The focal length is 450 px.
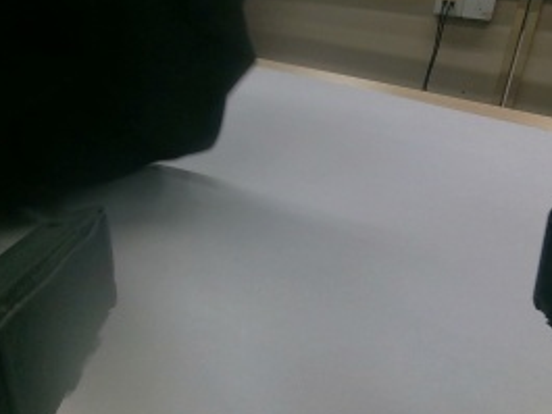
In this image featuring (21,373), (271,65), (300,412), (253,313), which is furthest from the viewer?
(271,65)

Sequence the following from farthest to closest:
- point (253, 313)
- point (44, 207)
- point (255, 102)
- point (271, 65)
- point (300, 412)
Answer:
point (271, 65)
point (255, 102)
point (44, 207)
point (253, 313)
point (300, 412)

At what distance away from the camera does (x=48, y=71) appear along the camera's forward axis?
8.59 inches

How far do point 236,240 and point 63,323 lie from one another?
0.179 metres

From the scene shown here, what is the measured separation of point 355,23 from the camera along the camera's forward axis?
1506 millimetres

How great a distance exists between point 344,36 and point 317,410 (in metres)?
1.544

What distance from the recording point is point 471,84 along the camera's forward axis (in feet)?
4.666

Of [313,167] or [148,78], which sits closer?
[148,78]

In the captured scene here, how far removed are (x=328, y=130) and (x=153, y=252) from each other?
0.652 feet

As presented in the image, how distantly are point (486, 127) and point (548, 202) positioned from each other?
0.126 meters

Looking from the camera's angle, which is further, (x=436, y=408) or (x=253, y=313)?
(x=253, y=313)

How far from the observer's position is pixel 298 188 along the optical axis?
301 millimetres

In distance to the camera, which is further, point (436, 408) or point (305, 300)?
point (305, 300)

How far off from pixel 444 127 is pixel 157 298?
290 mm

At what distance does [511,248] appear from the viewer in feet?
0.812

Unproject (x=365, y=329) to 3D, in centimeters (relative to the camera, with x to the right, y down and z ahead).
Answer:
(3.9, 5.4, 20.0)

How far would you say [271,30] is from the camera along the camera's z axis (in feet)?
5.488

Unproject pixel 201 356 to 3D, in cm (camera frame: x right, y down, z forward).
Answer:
(-3.1, 6.1, 18.8)

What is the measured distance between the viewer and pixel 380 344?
19.3 centimetres

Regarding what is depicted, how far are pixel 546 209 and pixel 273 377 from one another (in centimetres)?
21.0

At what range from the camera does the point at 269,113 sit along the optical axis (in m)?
0.417

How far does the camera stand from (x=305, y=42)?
64.12 inches

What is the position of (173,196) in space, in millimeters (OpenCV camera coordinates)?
(-66, -7, 293)
